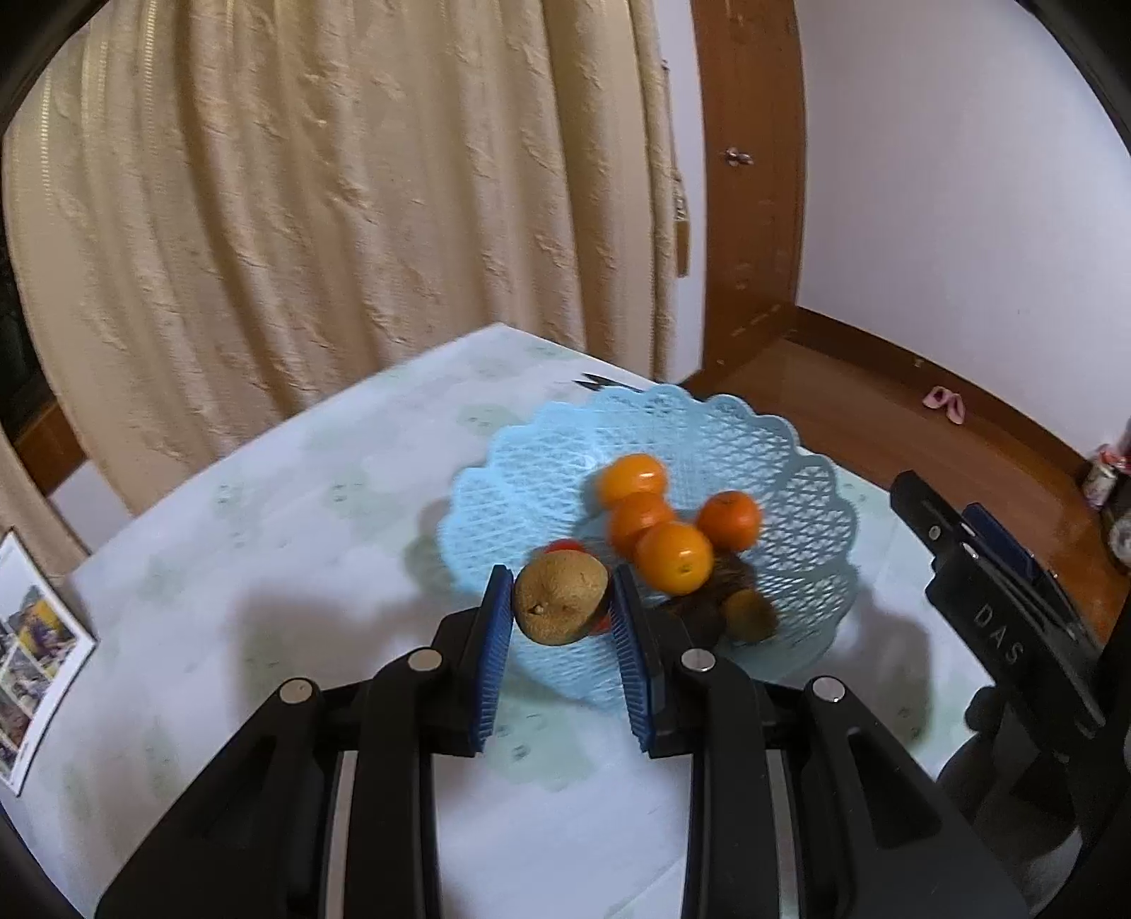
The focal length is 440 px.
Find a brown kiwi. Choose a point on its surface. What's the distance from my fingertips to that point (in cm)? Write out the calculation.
Where the fingertips would meet: pixel (560, 579), depth ≈ 13.1 cm
Brown kiwi: pixel (560, 596), depth ≈ 10.7 cm
Ahead = object depth − fingertip depth = 10.7 − 13.1 = -2.4 cm
Right of the fingertips ≈ 0.0 cm
Down from the fingertips ≈ -0.2 cm
Straight-line distance = √(ahead² + right² + down²) = √((-2.4)² + 0.0² + (-0.2)²) = 2.4 cm
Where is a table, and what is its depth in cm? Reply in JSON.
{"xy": [297, 510], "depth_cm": 30.9}
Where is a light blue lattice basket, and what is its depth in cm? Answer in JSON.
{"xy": [799, 460], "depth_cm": 23.0}
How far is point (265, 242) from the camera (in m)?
0.470
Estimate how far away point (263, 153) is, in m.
0.389
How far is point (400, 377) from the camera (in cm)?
44.4
